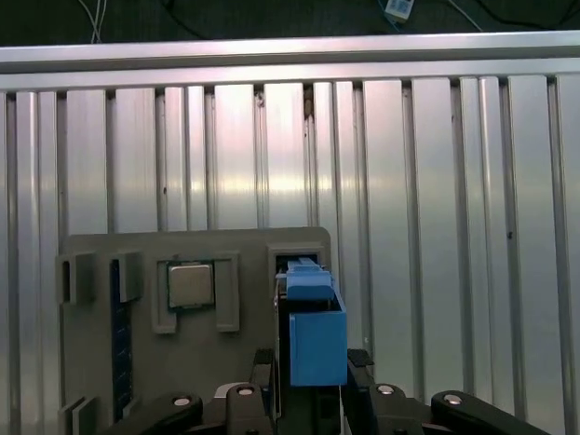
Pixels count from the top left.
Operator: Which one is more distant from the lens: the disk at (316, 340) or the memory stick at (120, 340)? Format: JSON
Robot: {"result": "memory stick"}
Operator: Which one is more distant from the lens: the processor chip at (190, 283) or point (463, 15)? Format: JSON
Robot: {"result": "point (463, 15)"}
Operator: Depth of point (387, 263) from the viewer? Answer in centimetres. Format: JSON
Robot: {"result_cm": 29.5}
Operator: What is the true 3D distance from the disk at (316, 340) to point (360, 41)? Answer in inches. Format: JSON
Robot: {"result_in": 10.1}
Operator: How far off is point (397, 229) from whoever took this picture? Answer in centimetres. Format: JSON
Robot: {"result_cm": 29.7}
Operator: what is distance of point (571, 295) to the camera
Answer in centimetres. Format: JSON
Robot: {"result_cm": 29.7}
